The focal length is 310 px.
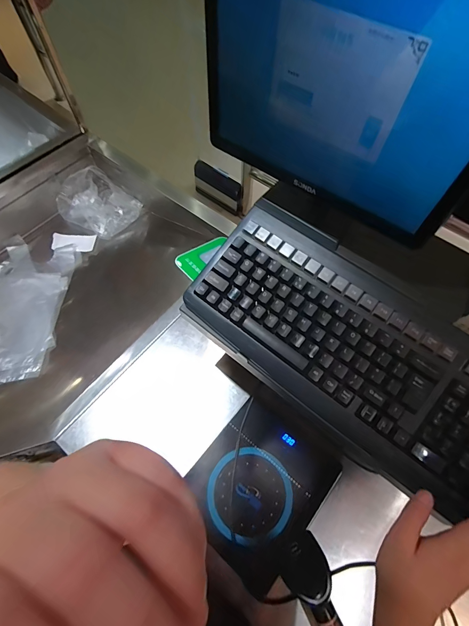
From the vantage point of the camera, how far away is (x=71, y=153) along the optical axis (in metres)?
0.88

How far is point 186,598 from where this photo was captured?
9.1 cm

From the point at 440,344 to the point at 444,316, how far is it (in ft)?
0.11

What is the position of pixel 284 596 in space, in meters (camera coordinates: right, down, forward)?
(0.073, 0.416, 0.462)

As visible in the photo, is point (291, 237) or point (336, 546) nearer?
point (291, 237)

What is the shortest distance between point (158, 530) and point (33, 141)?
1.26 m

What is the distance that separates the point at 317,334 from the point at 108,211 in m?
0.77

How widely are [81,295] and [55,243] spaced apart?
16.8cm

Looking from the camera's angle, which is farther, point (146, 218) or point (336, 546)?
point (146, 218)

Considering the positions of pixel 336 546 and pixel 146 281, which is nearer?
pixel 336 546

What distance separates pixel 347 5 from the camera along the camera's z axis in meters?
0.24

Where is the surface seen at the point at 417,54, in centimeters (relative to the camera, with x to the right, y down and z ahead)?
(12.5, -17.7, 21.6)

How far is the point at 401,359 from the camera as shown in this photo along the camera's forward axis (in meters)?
0.34

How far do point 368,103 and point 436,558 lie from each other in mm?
385

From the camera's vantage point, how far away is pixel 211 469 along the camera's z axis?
540mm

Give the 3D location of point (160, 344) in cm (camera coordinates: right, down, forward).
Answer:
(-15.1, 6.3, 63.8)

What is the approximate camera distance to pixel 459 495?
0.32 meters

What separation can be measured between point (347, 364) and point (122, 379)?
0.44 metres

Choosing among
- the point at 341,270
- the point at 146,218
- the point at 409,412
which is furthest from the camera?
the point at 146,218

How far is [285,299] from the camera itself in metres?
0.38

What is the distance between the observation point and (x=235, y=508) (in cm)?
51.0

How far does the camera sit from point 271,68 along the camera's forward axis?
285 millimetres

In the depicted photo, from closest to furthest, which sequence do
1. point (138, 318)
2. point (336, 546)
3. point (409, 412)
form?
point (409, 412), point (336, 546), point (138, 318)
